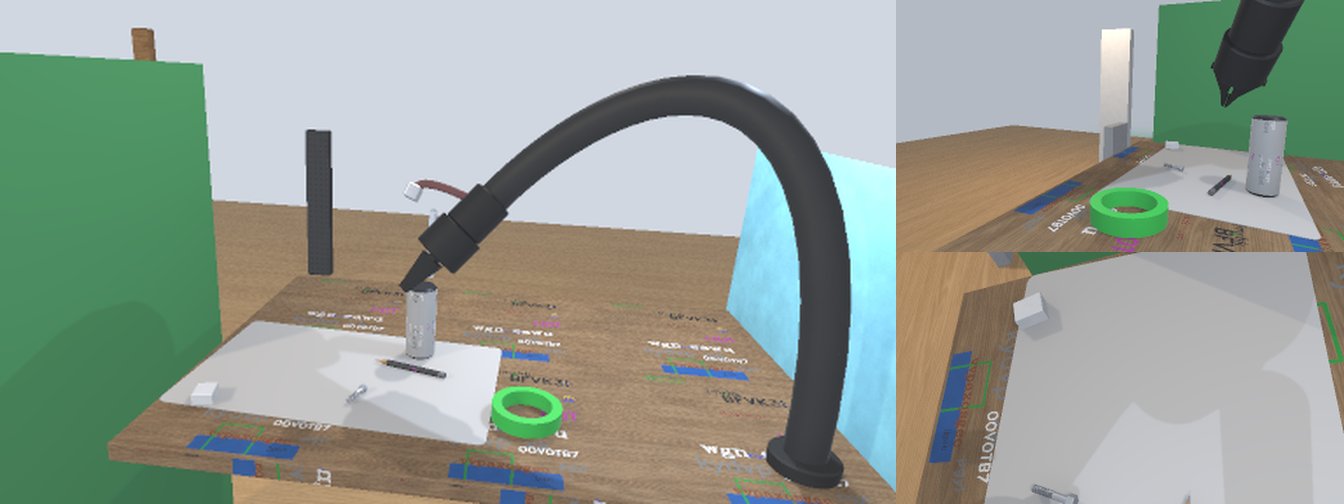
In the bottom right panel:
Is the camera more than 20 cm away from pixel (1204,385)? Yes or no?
Yes

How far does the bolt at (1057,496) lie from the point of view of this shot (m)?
Roughly 0.289 m

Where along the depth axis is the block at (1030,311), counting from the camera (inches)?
Roughly 15.7 in

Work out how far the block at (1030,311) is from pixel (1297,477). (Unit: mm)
Roughly 315 mm

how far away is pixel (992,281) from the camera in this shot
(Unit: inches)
Roughly 66.5 in

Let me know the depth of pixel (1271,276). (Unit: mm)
Roughly 358 mm

